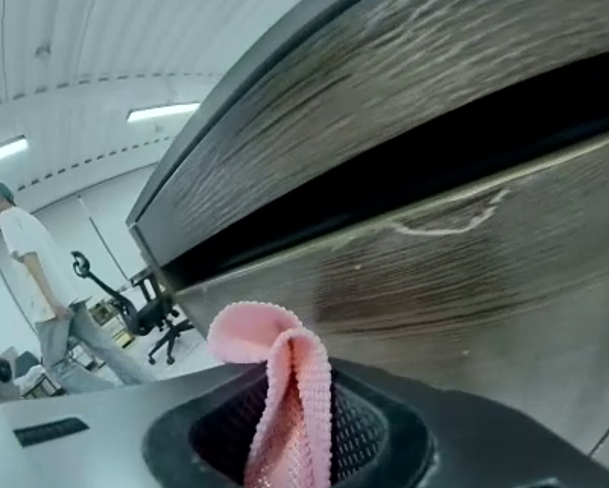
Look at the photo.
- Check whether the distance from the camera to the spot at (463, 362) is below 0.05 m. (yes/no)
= no
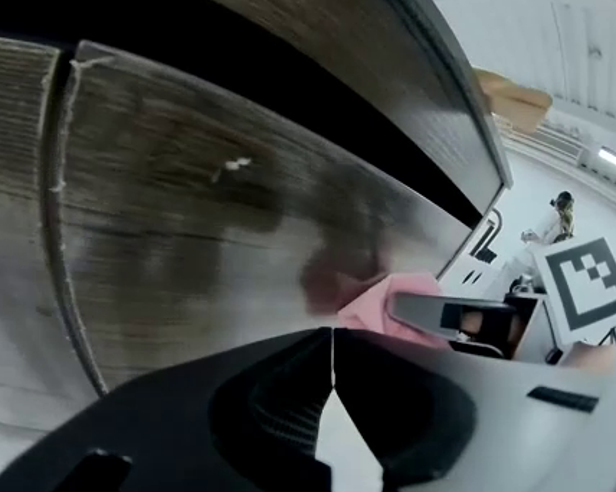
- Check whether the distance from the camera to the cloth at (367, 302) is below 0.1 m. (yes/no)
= no
